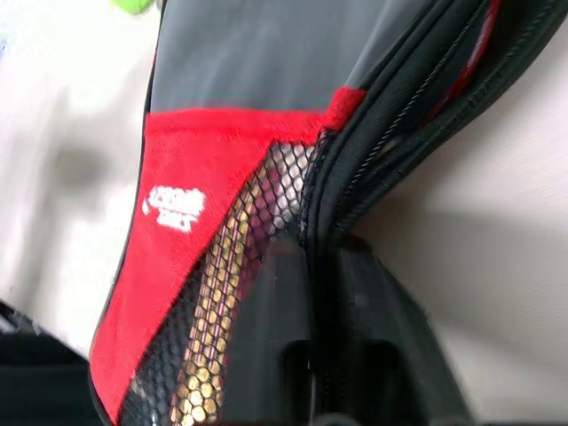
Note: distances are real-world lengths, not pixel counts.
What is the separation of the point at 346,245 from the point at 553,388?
5.9 cm

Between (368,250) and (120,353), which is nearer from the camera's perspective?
(368,250)

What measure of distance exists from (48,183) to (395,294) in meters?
0.34

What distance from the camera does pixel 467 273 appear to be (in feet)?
0.30

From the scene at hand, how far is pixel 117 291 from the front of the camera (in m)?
0.15

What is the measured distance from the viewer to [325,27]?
0.11 metres

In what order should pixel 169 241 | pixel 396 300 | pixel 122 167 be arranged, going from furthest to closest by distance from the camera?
pixel 122 167 > pixel 169 241 > pixel 396 300

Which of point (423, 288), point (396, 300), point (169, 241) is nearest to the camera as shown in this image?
point (396, 300)

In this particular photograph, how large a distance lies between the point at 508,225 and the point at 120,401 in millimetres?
138

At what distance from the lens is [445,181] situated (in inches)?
3.77

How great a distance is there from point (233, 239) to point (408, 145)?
0.06 m

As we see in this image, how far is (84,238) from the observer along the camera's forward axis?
0.25 meters

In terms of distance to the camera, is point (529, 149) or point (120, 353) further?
point (120, 353)

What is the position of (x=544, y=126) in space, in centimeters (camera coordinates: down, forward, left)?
(-2.1, 8.4, -6.5)

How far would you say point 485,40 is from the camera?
0.250 feet

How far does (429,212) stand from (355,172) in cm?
3.1

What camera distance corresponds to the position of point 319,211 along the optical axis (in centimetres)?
8.4

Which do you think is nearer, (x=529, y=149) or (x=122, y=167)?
(x=529, y=149)

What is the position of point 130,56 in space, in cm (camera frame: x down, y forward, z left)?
(-11.3, 25.1, 10.8)

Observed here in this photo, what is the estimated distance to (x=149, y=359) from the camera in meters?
0.12

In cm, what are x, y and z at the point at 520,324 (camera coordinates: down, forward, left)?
(2.7, 8.5, -5.9)

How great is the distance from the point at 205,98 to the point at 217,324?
0.09m

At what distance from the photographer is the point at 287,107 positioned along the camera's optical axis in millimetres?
111
